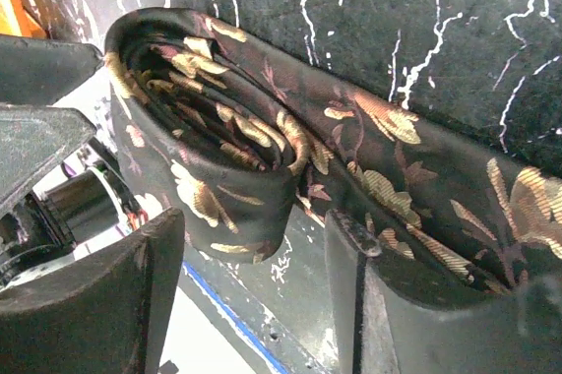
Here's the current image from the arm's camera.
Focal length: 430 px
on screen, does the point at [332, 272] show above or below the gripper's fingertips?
Below.
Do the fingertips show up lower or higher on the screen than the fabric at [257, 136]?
Lower.
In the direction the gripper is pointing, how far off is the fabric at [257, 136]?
31 millimetres forward.
